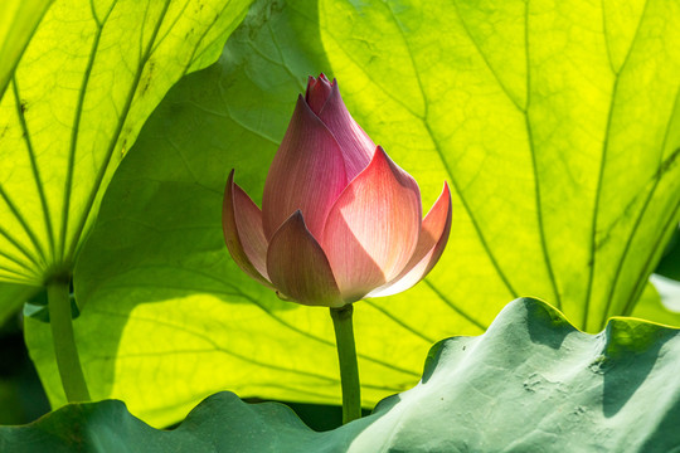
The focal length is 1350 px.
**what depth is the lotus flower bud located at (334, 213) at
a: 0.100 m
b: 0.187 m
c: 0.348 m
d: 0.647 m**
d

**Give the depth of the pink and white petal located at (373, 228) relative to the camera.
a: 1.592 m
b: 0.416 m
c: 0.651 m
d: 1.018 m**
c

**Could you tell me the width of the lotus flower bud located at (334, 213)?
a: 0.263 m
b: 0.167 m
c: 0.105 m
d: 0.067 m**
c

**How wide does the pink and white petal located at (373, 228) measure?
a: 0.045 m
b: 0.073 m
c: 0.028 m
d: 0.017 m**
a

